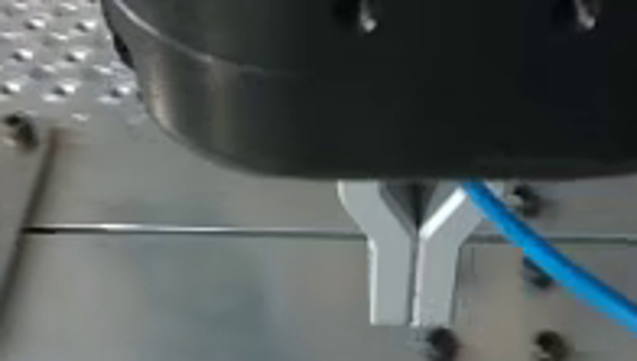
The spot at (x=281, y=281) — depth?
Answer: Its depth is about 29.8 centimeters.
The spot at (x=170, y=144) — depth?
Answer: Its depth is about 34.4 centimeters.
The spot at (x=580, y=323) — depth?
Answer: Its depth is about 28.3 centimeters.
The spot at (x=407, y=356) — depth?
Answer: Its depth is about 27.6 centimeters.
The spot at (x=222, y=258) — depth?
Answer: Its depth is about 30.5 centimeters.
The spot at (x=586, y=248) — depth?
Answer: Its depth is about 30.5 centimeters.
